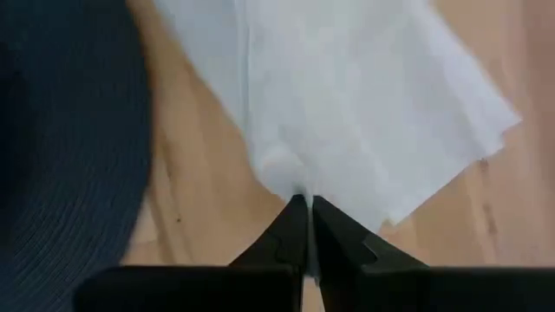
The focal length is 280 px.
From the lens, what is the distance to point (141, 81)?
0.627 feet

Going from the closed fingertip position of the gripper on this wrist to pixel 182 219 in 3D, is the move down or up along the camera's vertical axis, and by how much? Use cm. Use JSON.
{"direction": "down", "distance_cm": 2.4}

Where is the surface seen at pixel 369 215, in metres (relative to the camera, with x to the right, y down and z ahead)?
(0.062, 0.040, 0.194)

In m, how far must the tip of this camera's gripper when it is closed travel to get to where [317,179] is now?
0.084

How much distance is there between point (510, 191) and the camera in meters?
0.197

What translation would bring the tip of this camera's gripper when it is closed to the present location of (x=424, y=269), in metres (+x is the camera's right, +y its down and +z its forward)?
(0.008, -0.004, -0.073)

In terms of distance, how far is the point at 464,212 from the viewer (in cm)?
19.6

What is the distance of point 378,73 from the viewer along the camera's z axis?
194 millimetres

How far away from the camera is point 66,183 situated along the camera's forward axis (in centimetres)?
18.9

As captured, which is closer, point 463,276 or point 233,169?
point 463,276

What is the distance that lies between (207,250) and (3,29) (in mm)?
206

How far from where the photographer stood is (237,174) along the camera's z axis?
0.636 ft

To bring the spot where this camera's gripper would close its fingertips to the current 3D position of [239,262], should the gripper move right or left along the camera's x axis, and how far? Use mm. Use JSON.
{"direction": "left", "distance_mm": 19}

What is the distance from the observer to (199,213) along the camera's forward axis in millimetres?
193

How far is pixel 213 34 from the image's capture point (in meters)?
0.194

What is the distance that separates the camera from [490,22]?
0.652 feet

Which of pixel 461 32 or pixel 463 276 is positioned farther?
pixel 461 32

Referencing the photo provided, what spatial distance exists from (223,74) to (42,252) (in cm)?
17.2

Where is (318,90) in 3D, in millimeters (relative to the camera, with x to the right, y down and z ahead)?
(27, -46, 192)

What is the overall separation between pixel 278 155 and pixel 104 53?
0.139 metres

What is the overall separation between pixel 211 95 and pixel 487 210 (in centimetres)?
21.0

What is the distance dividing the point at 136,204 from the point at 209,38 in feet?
0.410

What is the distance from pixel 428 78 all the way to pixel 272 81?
0.110m

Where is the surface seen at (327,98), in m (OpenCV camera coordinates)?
(0.033, -0.040, 0.193)
